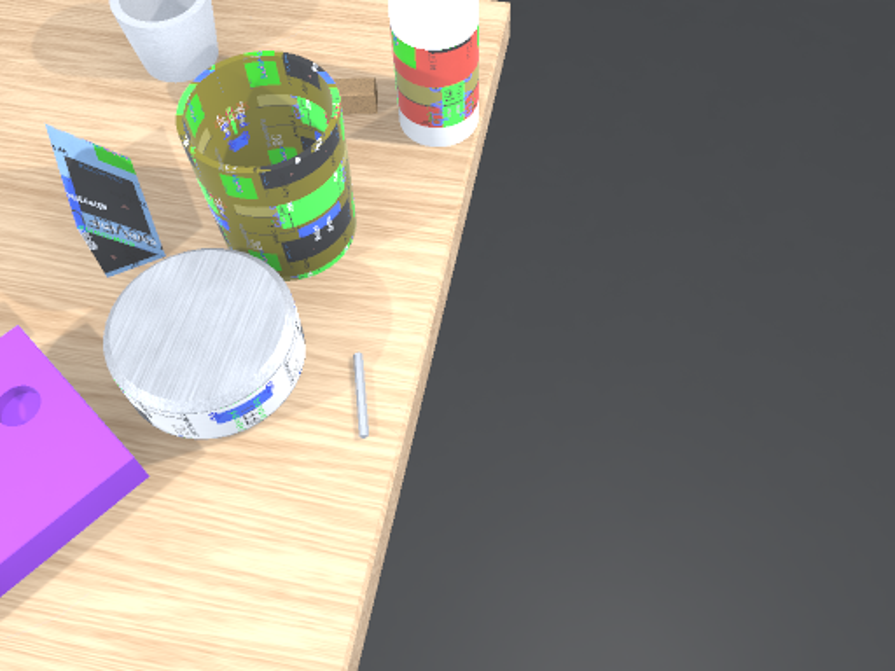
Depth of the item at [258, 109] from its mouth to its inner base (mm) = 78
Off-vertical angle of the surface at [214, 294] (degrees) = 90
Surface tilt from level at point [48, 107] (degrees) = 0
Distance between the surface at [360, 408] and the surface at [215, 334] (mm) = 72
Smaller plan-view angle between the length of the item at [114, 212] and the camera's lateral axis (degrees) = 66
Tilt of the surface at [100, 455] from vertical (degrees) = 90
